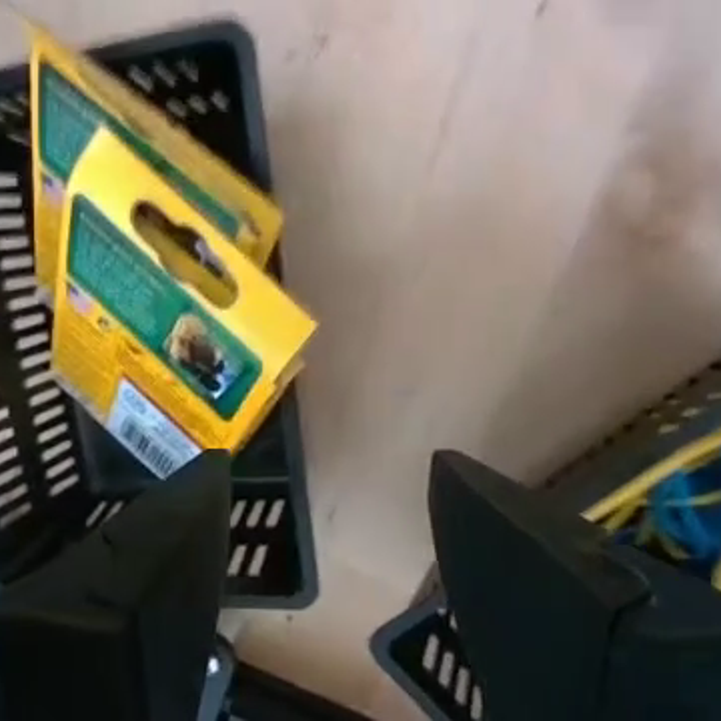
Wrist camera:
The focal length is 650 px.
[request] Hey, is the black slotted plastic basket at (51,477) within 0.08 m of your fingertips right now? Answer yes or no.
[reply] no
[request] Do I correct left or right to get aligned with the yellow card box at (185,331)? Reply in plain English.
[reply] Should be left.
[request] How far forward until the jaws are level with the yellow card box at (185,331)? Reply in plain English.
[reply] I'd say 0.059 m.
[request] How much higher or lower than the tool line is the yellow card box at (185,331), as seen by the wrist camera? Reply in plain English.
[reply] Go 0.008 m up.
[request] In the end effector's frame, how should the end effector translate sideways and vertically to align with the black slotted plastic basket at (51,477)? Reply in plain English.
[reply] The gripper should go 0.089 m left and 0.062 m down.
